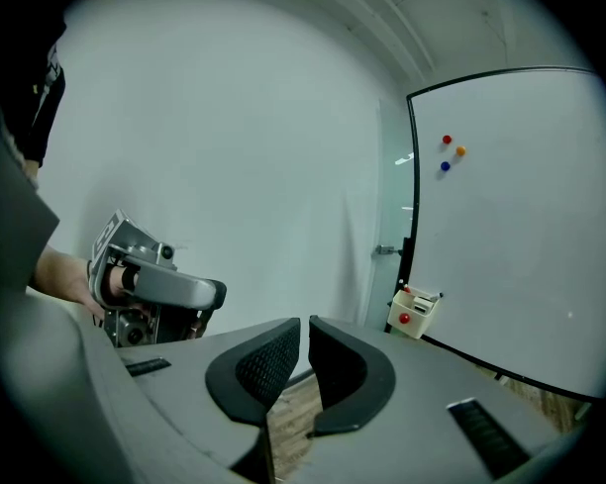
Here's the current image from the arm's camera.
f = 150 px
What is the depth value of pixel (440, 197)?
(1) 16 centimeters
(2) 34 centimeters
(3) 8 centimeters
2
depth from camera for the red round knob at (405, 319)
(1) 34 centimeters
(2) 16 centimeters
1
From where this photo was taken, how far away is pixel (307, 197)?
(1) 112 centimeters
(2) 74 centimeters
2
